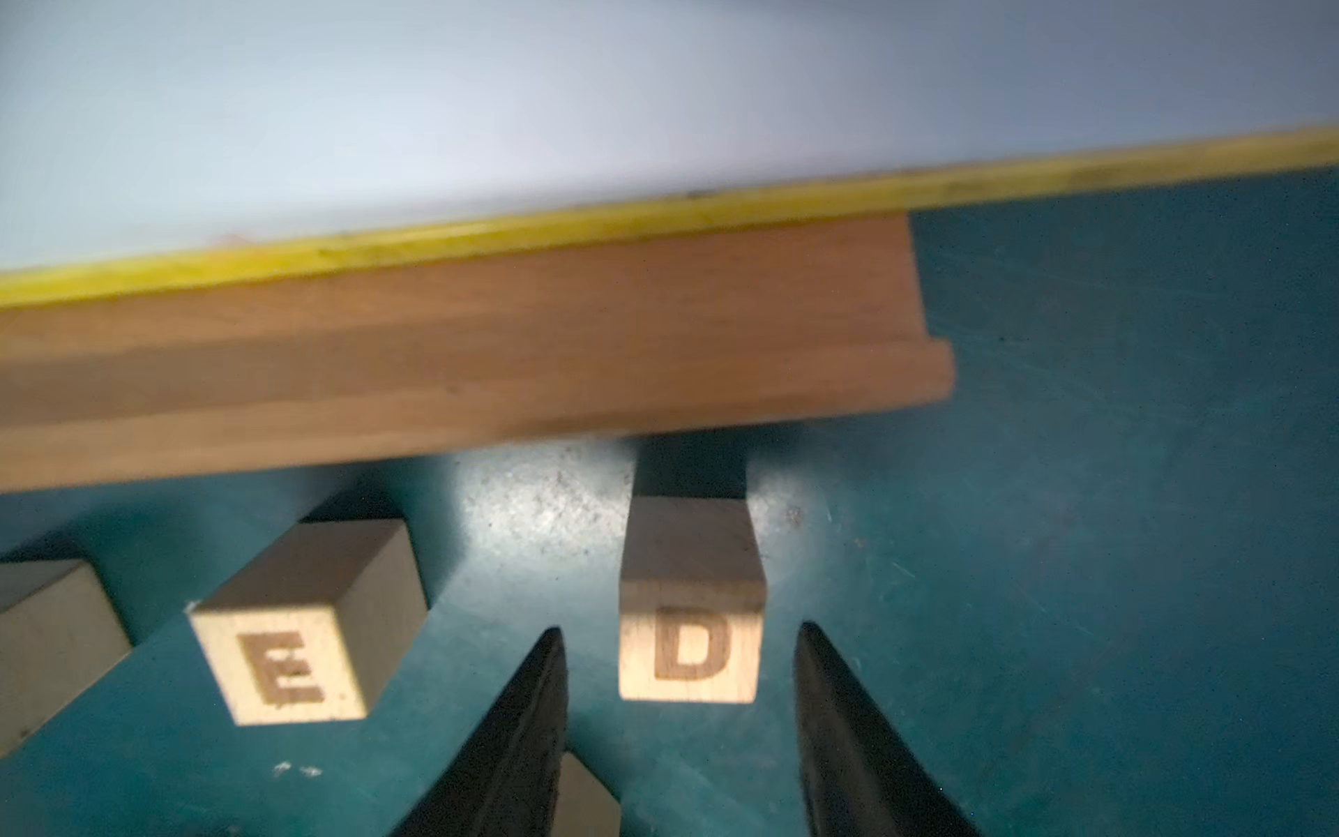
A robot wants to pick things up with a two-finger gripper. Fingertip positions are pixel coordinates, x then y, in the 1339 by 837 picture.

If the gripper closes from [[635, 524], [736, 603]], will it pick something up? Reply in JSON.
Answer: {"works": false, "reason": "too_narrow"}

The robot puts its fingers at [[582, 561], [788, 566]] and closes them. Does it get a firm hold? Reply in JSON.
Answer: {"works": true}

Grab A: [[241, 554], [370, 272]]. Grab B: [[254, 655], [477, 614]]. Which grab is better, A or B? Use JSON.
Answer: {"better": "B", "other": "slips"}

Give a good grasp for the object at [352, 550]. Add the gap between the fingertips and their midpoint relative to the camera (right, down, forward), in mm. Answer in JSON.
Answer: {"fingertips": [[293, 478], [391, 686]], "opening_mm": 61, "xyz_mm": [-83, 45, 121]}

